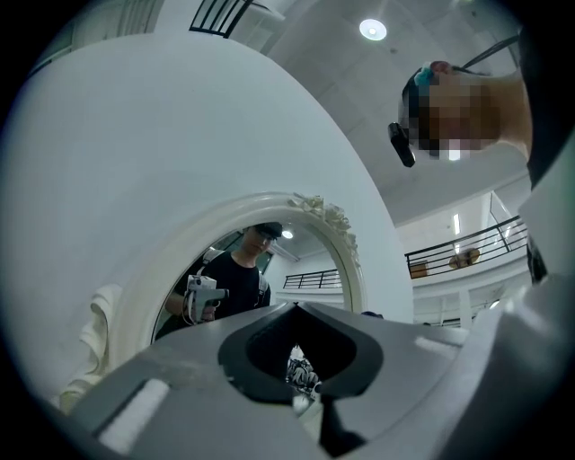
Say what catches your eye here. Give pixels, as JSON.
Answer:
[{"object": "mirror", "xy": [255, 269]}]

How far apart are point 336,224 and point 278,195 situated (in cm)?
18.2

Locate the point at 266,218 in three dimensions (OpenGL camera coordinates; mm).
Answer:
(-50, 28, -266)

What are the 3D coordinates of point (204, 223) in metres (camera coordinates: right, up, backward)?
(-0.125, 0.014, -0.175)

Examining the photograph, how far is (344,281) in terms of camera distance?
0.396 meters

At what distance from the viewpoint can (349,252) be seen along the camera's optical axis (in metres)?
0.380

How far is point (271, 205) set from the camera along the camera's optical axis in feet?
0.854

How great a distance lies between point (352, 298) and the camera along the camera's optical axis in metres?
0.370

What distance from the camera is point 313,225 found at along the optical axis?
362mm

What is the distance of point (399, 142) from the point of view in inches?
7.86

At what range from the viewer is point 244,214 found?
22.1 cm

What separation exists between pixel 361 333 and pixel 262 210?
230mm

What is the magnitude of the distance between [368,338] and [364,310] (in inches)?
15.46

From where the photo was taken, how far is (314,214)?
331mm
